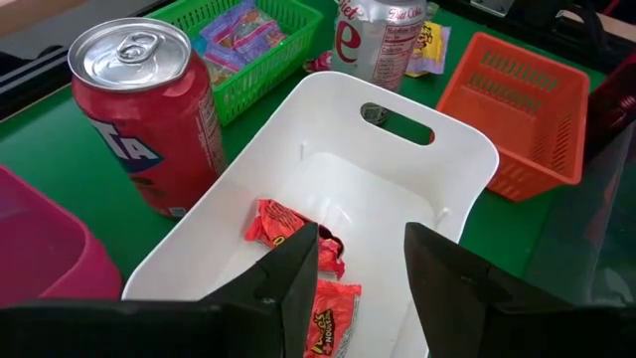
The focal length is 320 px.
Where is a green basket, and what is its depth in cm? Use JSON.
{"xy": [189, 14], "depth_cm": 30.9}
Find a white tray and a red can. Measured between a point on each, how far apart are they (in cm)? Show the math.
White tray: pixel (361, 179), depth ≈ 27.3 cm
Red can: pixel (142, 92), depth ≈ 14.4 cm
Gap across the image ≈ 12.1 cm
Depth gap = 27.3 - 14.4 = 12.9 cm
Total distance = √(gap across the image² + depth gap²) = √(12.1² + 12.9²) = 17.7 cm
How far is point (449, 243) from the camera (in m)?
0.086
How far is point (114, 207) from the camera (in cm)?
24.0
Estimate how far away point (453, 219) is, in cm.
22.0
